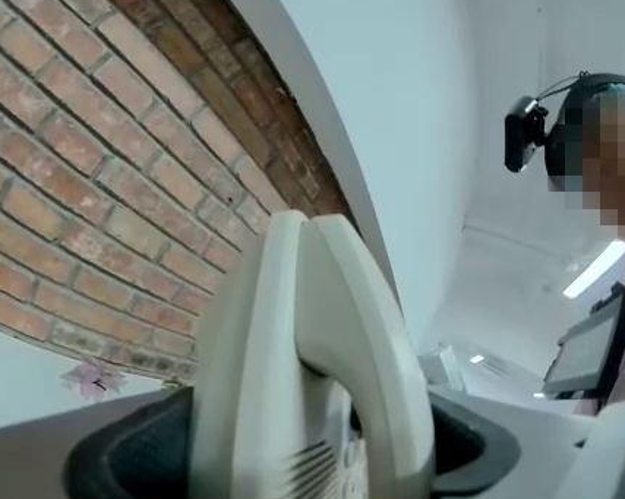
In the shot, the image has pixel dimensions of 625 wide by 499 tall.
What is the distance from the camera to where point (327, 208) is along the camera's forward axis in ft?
2.21

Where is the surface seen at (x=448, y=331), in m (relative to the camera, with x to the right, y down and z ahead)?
(2.447, 1.389, 3.428)

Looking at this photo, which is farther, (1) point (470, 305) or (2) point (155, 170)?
(1) point (470, 305)

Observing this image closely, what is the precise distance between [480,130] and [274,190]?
210.4cm

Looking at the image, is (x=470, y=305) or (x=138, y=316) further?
(x=470, y=305)

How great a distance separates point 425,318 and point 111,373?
2.54 m

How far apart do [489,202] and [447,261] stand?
0.95m

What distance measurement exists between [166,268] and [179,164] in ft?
0.63

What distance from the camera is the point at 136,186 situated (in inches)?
12.01

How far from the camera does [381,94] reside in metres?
0.49

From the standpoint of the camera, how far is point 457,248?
2277 mm

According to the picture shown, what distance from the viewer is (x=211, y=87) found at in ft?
1.14

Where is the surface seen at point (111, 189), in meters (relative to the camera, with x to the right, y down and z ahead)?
(-0.313, -0.107, 0.276)

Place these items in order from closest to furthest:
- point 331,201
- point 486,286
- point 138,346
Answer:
1. point 138,346
2. point 331,201
3. point 486,286

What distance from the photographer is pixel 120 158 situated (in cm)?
27.5

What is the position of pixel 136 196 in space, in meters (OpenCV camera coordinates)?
(-0.288, -0.097, 0.309)

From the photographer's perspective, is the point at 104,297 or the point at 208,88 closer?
the point at 104,297

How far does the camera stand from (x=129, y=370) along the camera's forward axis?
0.34 meters

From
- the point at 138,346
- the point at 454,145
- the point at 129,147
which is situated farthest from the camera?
the point at 454,145

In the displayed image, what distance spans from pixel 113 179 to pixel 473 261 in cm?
305.9

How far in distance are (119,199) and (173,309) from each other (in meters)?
0.24

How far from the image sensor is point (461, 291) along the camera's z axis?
2768 millimetres

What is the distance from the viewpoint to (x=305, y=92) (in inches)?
15.84
